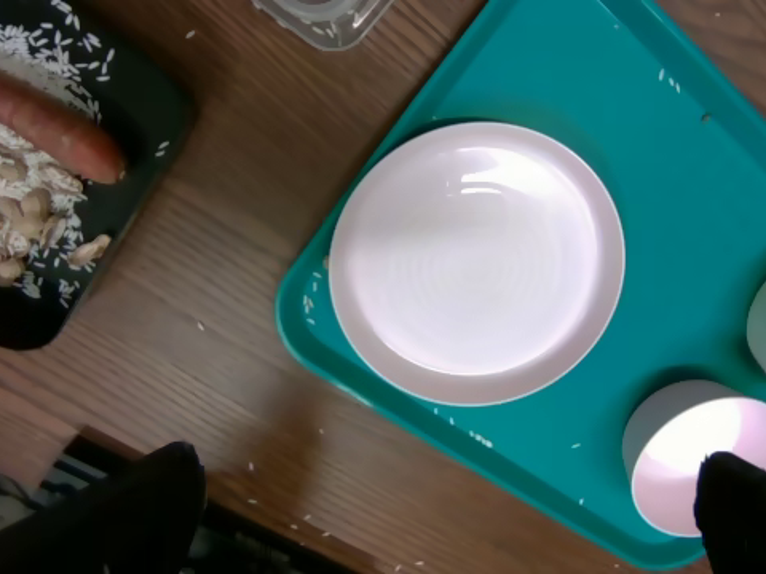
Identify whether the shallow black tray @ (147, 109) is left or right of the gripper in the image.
Left, judging by the image.
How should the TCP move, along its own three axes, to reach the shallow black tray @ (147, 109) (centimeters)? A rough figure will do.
You'd move 17 cm to the left, 4 cm up and 23 cm forward.
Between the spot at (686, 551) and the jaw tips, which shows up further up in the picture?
In the picture, the jaw tips appear further up.
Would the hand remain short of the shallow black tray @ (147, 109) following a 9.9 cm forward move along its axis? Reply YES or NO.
YES
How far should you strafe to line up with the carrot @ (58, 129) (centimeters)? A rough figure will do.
It comes to 20 cm to the left.
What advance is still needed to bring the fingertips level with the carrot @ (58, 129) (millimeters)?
The carrot @ (58, 129): 202 mm.
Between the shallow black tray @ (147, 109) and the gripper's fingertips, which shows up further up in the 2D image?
The shallow black tray @ (147, 109) is further up in the 2D image.
